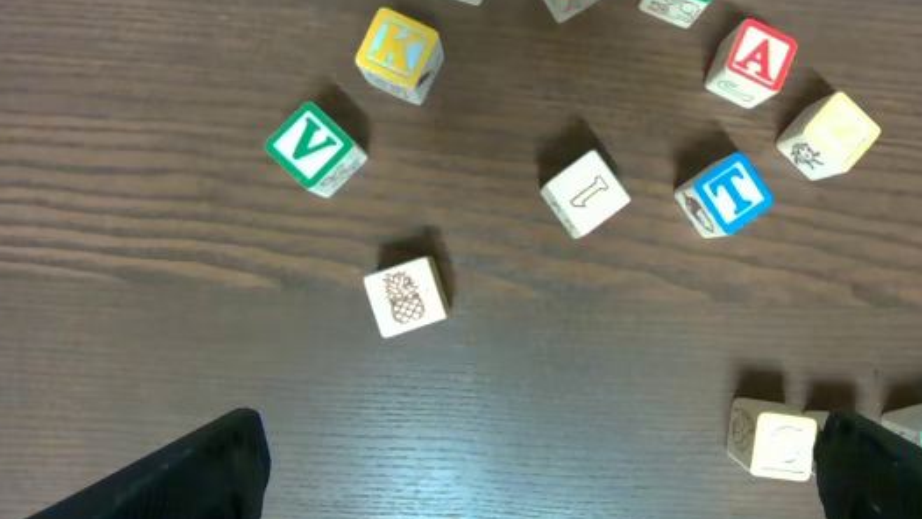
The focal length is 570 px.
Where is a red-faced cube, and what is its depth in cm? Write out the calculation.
Pixel: (756, 51)
Opposite edges: (719, 48), (785, 81)
Size in the image = sqrt((785 - 719)^2 + (81 - 48)^2) = 74 px
Real size ≈ 3.6 cm
Distance from the camera = focal length * real size / size in the image = 570 * 3.6 / 74 = 27.7 cm
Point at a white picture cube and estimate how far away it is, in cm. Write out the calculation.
Pixel: (586, 195)
Opposite edges: (558, 215), (613, 174)
Size in the image = sqrt((613 - 558)^2 + (215 - 174)^2) = 69 px
Real size ≈ 3.2 cm
Distance from the camera = focal length * real size / size in the image = 570 * 3.2 / 69 = 26.4 cm
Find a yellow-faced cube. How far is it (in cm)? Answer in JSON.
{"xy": [831, 135], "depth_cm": 27.8}
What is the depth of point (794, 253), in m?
0.31
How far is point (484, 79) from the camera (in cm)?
29.7
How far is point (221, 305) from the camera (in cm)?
28.2
